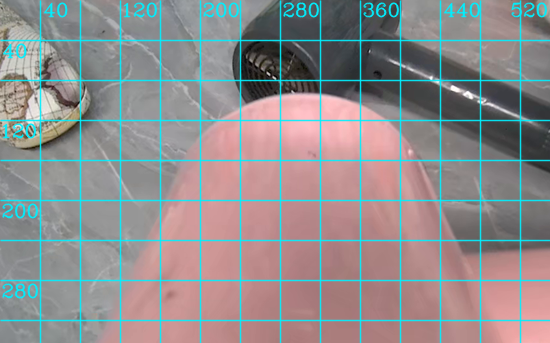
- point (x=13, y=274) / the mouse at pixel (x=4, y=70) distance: 12.5cm
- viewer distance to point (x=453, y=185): 26.5cm
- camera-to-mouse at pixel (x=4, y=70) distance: 28.7cm
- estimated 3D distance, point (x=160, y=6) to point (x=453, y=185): 29.6cm
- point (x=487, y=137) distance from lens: 27.4cm
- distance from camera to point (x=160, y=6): 40.9cm
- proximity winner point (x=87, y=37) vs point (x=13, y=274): point (x=13, y=274)
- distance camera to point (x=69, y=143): 29.6cm
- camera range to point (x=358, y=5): 28.1cm
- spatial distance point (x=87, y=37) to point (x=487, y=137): 31.7cm
